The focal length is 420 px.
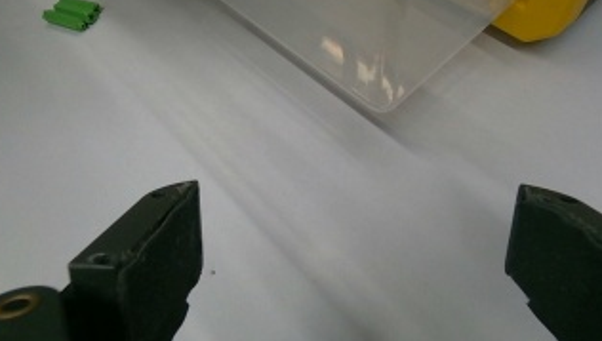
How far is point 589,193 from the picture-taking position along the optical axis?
149mm

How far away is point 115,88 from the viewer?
0.660 feet

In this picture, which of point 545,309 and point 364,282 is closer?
point 545,309

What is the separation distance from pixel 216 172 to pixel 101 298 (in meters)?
0.107

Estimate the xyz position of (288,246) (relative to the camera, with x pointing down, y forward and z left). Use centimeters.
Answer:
(2.8, 15.1, 0.4)

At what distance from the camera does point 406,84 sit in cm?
18.0

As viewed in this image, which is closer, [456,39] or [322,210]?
[322,210]

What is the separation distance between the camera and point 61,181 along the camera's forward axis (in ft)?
0.582

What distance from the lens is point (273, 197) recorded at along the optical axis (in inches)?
6.38

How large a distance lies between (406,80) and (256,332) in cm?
11.9

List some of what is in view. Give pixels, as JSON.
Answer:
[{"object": "drawer", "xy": [368, 10]}]

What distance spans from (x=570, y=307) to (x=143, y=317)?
0.077 metres

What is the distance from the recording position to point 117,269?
64mm

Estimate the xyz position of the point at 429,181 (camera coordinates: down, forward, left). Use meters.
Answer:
(0.004, 0.158, -0.050)

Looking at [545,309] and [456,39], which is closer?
[545,309]

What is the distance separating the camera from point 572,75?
6.95 inches

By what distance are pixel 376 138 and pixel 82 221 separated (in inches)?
4.83

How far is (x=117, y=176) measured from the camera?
0.575 feet
